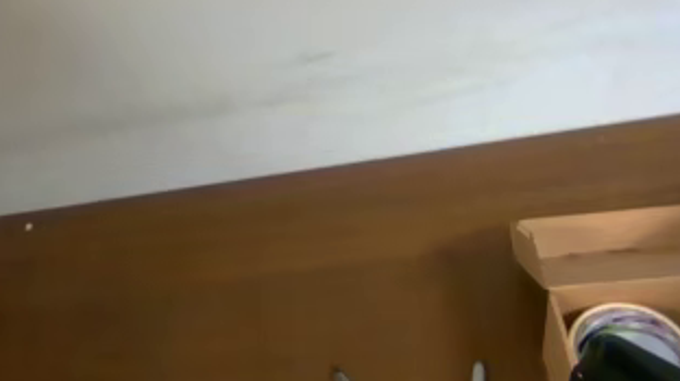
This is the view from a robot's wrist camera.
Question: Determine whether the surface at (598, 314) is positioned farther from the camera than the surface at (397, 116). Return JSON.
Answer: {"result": false}

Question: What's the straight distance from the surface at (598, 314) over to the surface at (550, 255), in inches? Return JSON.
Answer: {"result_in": 5.3}

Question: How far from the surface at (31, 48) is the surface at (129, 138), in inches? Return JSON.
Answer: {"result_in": 6.4}

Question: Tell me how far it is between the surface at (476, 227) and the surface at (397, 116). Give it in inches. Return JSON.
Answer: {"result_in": 6.1}

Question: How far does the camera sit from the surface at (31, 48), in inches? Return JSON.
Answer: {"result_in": 28.7}

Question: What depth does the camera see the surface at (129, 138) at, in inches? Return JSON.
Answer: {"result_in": 32.9}

